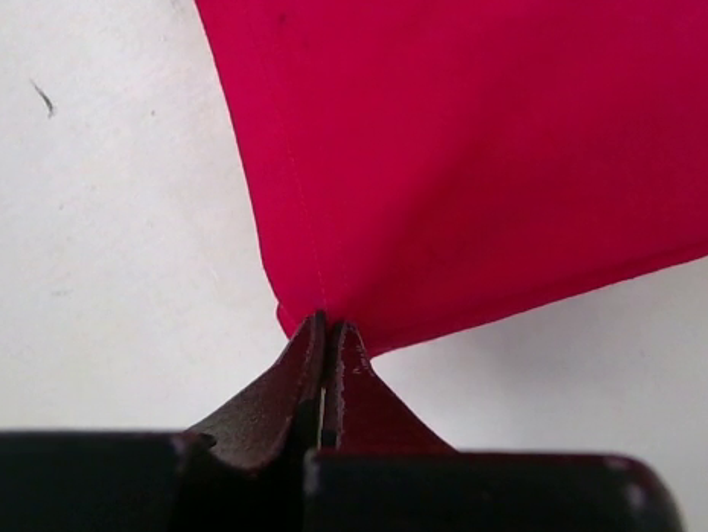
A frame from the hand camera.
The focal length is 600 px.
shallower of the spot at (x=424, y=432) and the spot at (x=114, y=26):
spot at (x=424, y=432)
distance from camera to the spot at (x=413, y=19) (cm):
18.4
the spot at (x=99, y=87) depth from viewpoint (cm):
21.6
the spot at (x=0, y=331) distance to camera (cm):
25.8
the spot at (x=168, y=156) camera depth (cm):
22.0
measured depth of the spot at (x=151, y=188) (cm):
22.5
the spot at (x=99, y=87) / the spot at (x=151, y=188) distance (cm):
4.0
